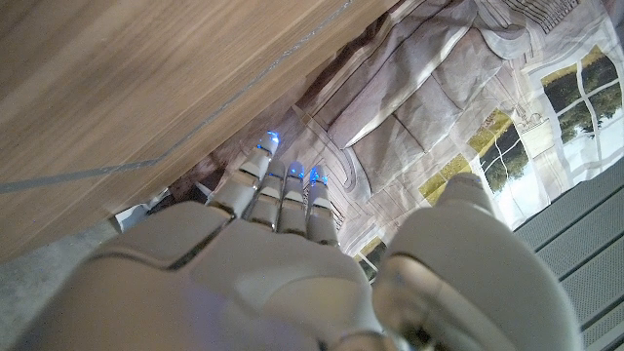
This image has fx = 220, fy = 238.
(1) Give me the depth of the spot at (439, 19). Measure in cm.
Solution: about 62.2 cm
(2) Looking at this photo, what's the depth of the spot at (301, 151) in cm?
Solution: about 60.5 cm
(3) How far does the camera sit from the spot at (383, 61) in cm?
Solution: about 61.5 cm
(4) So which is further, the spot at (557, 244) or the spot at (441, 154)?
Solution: the spot at (557, 244)
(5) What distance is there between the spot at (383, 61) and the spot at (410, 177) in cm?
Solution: about 31.7 cm
